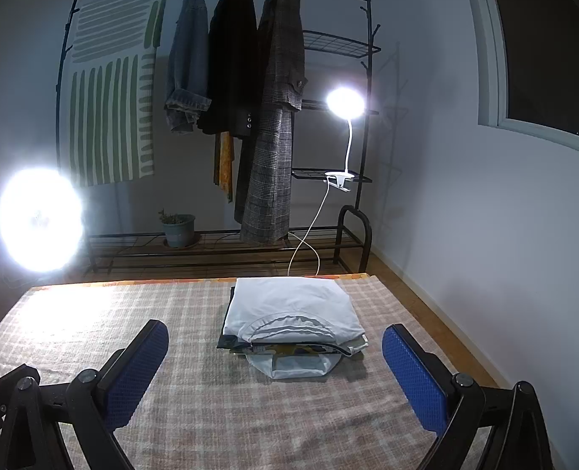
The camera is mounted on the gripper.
**Question:** How far is the spot at pixel (177, 455) from me, looking through this camera? Measure in cm.
**Answer:** 24.2

**Question:** Tell me the depth offset from the spot at pixel (388, 338) to the spot at pixel (444, 57). Measure in cm.
**Answer:** 77.7

**Question:** In this picture, how far from the camera is the spot at pixel (240, 424)? Measure in cm.
**Answer:** 31.4

**Question:** Estimate depth: the spot at pixel (226, 224). Measure in cm.
**Answer:** 165.6

